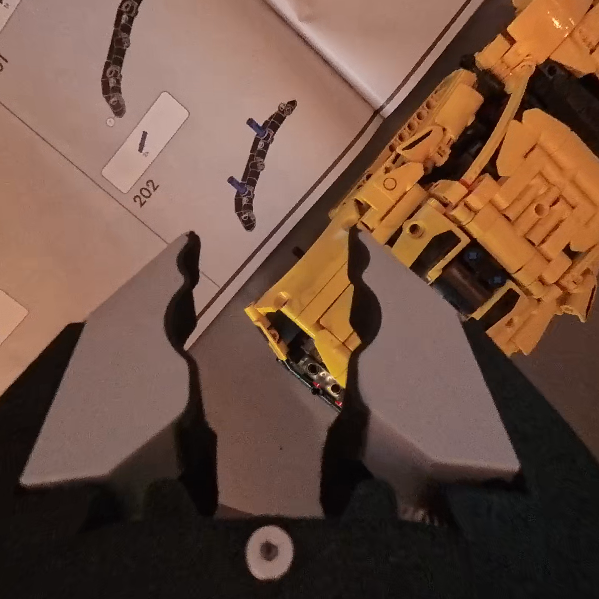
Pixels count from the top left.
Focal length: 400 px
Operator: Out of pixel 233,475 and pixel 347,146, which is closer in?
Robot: pixel 347,146
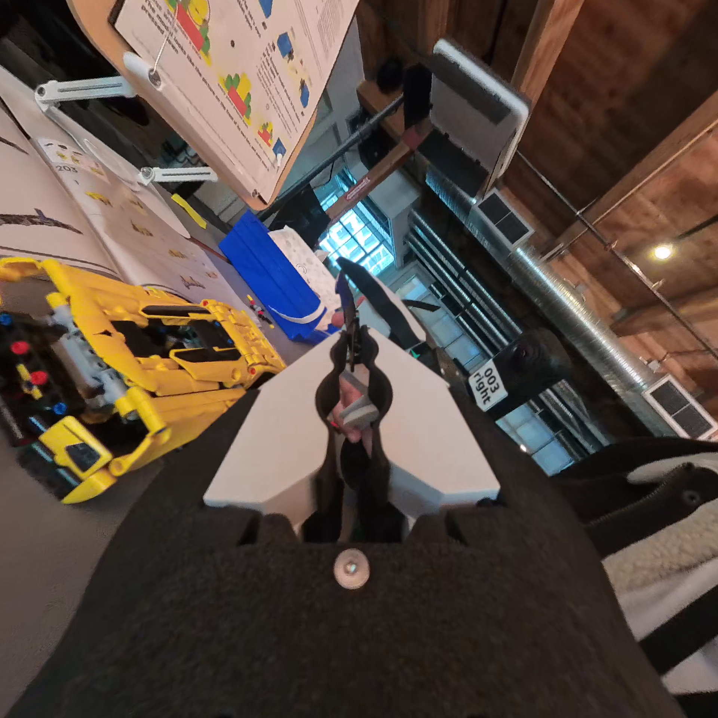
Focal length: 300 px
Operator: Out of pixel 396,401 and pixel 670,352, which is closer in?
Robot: pixel 396,401
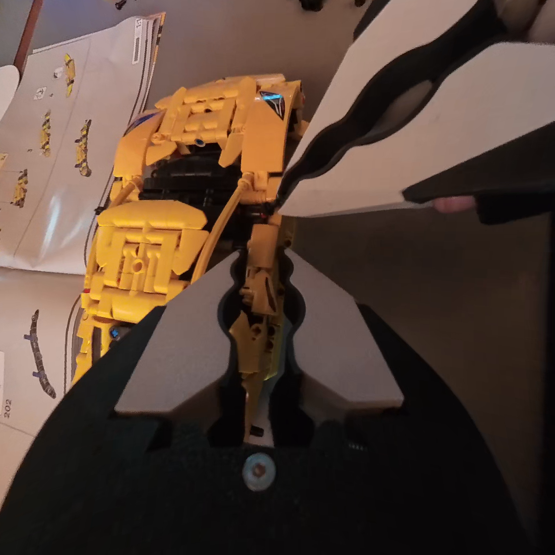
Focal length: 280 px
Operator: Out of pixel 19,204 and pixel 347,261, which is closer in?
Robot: pixel 347,261
